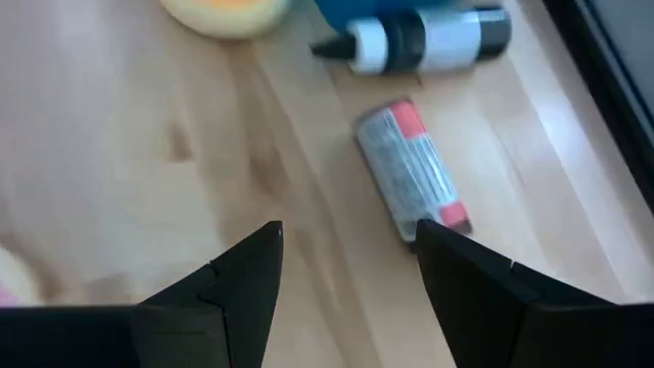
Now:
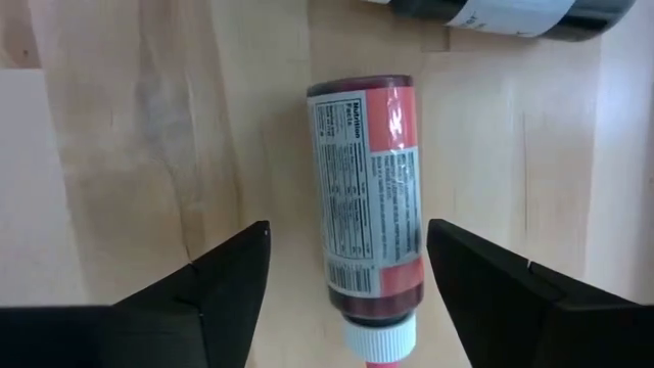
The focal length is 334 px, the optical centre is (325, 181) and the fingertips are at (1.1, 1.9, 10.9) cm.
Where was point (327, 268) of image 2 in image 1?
[401, 227]
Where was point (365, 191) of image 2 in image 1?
[411, 164]
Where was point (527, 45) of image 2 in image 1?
[467, 74]
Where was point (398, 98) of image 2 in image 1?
[410, 107]
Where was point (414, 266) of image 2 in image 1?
[459, 204]
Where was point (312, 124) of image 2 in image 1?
[363, 141]
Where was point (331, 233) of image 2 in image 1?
[398, 201]
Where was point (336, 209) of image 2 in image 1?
[397, 181]
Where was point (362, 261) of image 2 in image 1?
[425, 207]
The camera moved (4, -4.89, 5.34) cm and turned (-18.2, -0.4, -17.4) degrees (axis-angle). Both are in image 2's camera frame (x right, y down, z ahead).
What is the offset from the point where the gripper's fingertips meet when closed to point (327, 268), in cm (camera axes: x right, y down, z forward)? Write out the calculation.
In image 1: (401, 227)
Lens distortion: small
Without the rotation = (401, 227) rotated by (18.2, 0.4, 17.4) degrees = (402, 143)
Parallax in y = 143 - 268 = -125 px
Pixels from centre = 143 - 181 = -38 px
Depth = (focal length * move down - pixels from centre * move ahead) / parallax = (334 * (-4.89) - (-38) * 5.34) / (-125) = (-1633.26 - (-202.92)) / (-125) = -1430.34 / (-125) = 11.4 cm
Right of the camera = (x - centre x) * depth / focal length = (327 - 325) * 11.4 / 334 = 0.1 cm
Down from the camera = (y - centre y) * depth / focal length = (268 - 181) * 11.4 / 334 = 3.0 cm
Offset = (right, down, depth) - fingertips = (0.1, 3.0, 11.4) - (1.1, 1.9, 10.9) = (-1.0, 1.1, 0.5) cm
If I closed now, would that point be between the fingertips? maybe
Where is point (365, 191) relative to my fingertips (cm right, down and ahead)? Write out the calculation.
In image 1: (411, 164)
Lens distortion: small
Without the rotation = (411, 164) rotated by (18.2, 0.4, 17.4) degrees = (436, 83)
Parallax in y = 83 - 191 = -108 px
Pixels from centre = 83 - 181 = -98 px
Depth = (focal length * move down - pixels from centre * move ahead) / parallax = (334 * (-4.89) - (-98) * 5.34) / (-108) = (-1633.26 - (-523.32)) / (-108) = -1109.94 / (-108) = 10.3 cm
Right of the camera = (x - centre x) * depth / focal length = (365 - 325) * 10.3 / 334 = 1.2 cm
Down from the camera = (y - centre y) * depth / focal length = (191 - 181) * 10.3 / 334 = 0.3 cm
Offset = (right, down, depth) - fingertips = (1.2, 0.3, 10.3) - (1.1, 1.9, 10.9) = (0.1, -1.6, -0.6) cm
If I closed now, would that point be between the fingertips? maybe
